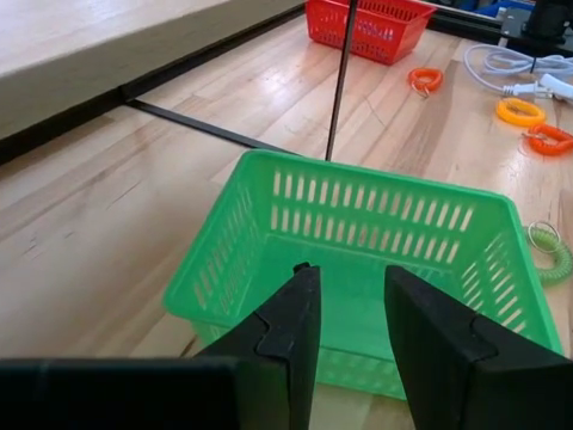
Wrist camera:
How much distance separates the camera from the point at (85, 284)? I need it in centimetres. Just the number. 22.7
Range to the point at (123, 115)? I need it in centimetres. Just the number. 36.9
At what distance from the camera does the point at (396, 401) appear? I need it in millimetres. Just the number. 180
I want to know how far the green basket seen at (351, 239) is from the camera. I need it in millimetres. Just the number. 244
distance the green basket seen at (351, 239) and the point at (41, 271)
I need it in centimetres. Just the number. 18.3
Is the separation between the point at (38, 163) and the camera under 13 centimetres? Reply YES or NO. NO
